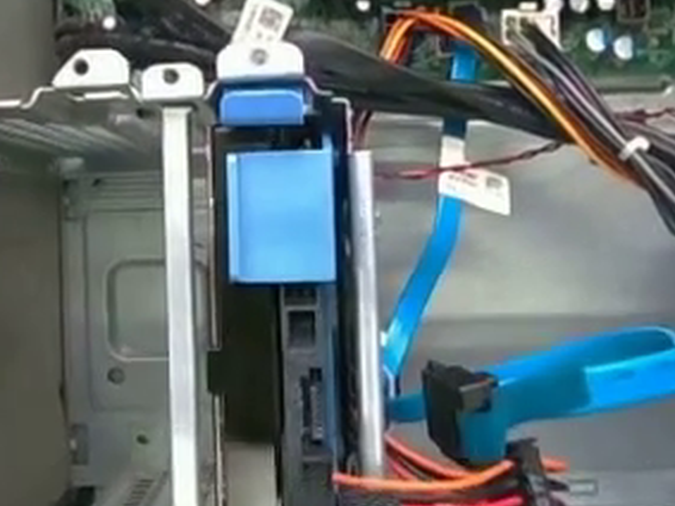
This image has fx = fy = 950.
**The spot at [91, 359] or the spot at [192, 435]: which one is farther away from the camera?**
spot at [91, 359]

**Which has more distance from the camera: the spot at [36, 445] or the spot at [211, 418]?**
spot at [36, 445]

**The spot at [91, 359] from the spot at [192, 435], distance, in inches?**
6.3

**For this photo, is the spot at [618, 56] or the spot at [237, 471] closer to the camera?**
spot at [237, 471]

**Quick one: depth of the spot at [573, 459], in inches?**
13.9

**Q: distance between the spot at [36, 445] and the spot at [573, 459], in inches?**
7.4

